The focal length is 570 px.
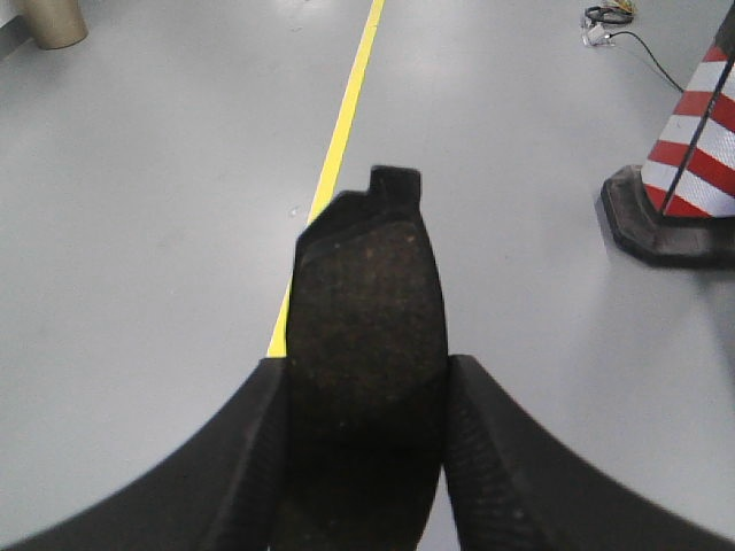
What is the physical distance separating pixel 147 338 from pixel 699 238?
4.790 ft

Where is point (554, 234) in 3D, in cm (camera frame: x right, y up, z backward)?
(53.2, 6.6, -163.3)

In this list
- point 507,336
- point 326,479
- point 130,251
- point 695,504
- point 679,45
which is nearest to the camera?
point 326,479

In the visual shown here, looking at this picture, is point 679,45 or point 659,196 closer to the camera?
point 659,196

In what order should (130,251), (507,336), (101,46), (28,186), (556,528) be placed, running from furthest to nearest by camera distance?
1. (101,46)
2. (28,186)
3. (130,251)
4. (507,336)
5. (556,528)

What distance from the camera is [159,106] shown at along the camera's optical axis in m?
2.271

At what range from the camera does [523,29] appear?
256.3cm

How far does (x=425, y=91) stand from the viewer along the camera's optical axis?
2.237 metres

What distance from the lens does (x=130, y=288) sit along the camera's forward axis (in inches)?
61.96

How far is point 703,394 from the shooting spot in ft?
4.128

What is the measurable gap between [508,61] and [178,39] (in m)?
1.538

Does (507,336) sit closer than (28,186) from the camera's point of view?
Yes

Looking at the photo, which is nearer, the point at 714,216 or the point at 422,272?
the point at 422,272

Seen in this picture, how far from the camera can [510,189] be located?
70.31 inches

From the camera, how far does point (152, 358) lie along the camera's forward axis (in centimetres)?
139.6

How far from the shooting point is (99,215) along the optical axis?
71.17 inches

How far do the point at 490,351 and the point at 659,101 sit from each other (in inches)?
52.23

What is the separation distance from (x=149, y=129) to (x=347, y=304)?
2.257 m

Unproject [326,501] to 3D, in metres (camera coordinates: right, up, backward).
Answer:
(-0.009, -0.051, -0.120)

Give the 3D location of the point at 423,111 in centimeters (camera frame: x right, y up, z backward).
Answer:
(20.3, 55.0, -213.2)

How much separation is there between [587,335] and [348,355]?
54.40 inches

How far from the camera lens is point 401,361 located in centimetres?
11.9

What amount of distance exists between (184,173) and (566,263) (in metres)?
1.272
